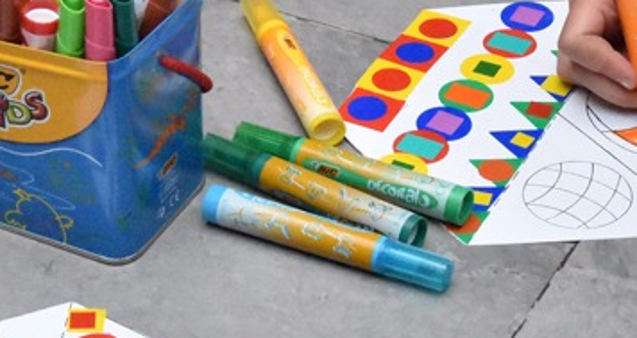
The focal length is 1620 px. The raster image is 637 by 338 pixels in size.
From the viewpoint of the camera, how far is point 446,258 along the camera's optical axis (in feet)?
3.47

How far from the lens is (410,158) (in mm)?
1144

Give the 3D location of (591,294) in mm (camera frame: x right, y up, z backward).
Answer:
(176, -81, -1050)

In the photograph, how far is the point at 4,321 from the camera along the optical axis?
100 cm

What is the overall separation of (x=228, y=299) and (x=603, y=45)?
343 mm

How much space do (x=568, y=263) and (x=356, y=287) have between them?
0.14 metres

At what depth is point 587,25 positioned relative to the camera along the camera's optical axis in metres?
1.19

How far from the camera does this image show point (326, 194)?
3.54 ft

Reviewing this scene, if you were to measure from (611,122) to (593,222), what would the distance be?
12 centimetres

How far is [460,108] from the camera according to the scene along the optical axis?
3.91 ft

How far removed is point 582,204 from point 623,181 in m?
0.04

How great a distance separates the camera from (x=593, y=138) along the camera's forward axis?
1.17m

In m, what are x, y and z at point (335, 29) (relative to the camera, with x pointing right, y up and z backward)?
(0.01, 0.11, -1.27)

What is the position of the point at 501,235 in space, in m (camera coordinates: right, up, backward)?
(0.12, -0.04, -1.09)

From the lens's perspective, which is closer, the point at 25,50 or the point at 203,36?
the point at 25,50

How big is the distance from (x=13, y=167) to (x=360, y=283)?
0.77ft

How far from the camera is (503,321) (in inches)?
40.4

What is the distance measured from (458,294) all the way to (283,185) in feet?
0.47

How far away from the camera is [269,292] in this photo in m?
1.04

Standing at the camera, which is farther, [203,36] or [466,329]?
[203,36]

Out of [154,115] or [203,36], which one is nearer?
[154,115]
